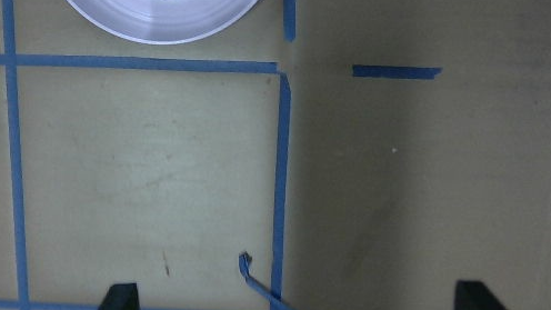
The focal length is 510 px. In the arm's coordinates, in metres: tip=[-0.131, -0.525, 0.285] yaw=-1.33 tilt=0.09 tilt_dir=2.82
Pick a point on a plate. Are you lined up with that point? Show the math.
Plate: at (186, 8)
Spot straight below the gripper: (289, 108)
Error right in the image ≈ -0.086 m
Error up in the image ≈ 0.087 m
Image right, in the arm's axes = (cos(yaw), sin(yaw)) = (cos(-1.33), sin(-1.33)) = (0.238, -0.971)
Image up, in the arm's axes = (-sin(yaw), cos(yaw)) = (0.971, 0.238)
Move = error right × image right + error up × image up = -0.086 × (0.238, -0.971) + 0.087 × (0.971, 0.238) = (0.064, 0.104) m
Goal = tip + move = (-0.131, -0.525) + (0.064, 0.104) = (-0.067, -0.421) m
Distance to move = √(0.064² + 0.104²) = 0.122 m
Lined up (within 0.02 m)? 0.122 ≥ 0.02, so no
